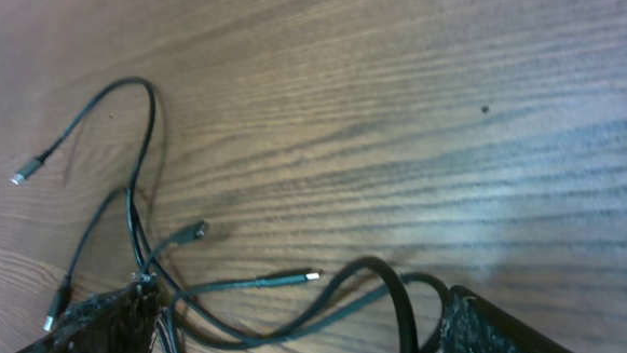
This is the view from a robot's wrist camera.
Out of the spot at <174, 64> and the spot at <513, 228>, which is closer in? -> spot at <513, 228>
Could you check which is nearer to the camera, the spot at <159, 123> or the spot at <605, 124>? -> spot at <605, 124>
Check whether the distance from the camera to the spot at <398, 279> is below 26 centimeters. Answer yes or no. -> yes
